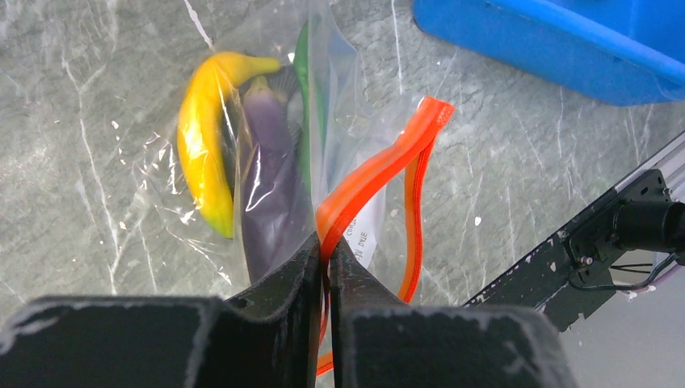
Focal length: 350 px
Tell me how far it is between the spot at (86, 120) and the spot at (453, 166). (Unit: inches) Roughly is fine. I'd say 14 in.
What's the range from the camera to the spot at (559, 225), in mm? It's roughly 437 mm from the lens.
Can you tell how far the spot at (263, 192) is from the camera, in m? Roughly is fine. Somewhere near 0.28 m.
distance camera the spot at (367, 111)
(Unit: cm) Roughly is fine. Maybe 35 cm.
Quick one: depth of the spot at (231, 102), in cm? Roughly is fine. The spot at (231, 102) sits about 28 cm away.
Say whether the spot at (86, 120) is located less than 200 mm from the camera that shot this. no
